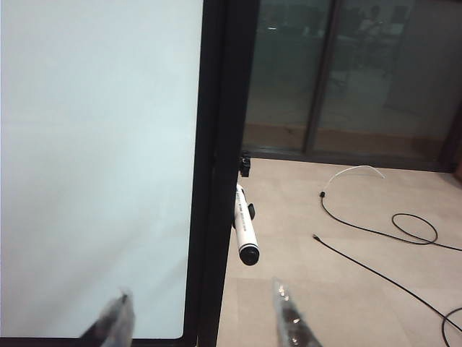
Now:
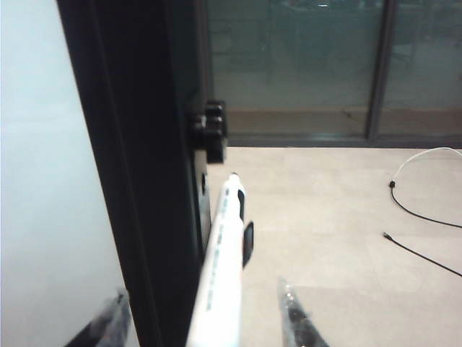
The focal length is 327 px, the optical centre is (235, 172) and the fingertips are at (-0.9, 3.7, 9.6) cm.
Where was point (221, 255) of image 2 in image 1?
[243, 215]
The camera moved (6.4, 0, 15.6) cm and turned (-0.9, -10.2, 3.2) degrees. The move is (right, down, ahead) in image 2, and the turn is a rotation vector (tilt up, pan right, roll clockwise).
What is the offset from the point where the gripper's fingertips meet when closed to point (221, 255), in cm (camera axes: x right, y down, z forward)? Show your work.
In image 1: (243, 215)
Lens distortion: small
Corrected for the turn = (243, 215) rotated by (0.9, 10.2, -3.2) degrees = (304, 208)
Shift in x = 304 − 221 = 83 px
Pixels from centre = 304 − 235 = 69 px
Depth = (focal length × move right − pixels from centre × move ahead) ÷ shift = (327 × 6.4 − 69 × 15.6) ÷ 83 = (2092.8 − 1076.4) ÷ 83 = 1016.4 ÷ 83 = 12.2 cm
Right of the camera = (x − centre x) × depth ÷ focal length = (221 − 235) × 12.2 ÷ 327 = -0.5 cm
Down from the camera = (y − centre y) × depth ÷ focal length = (255 − 172) × 12.2 ÷ 327 = 3.1 cm
Offset = (right, down, depth) − fingertips = (-0.5, 3.1, 12.2) − (-0.9, 3.7, 9.6) = (0.4, -0.6, 2.6) cm
If I closed now, would that point be between the fingertips? no
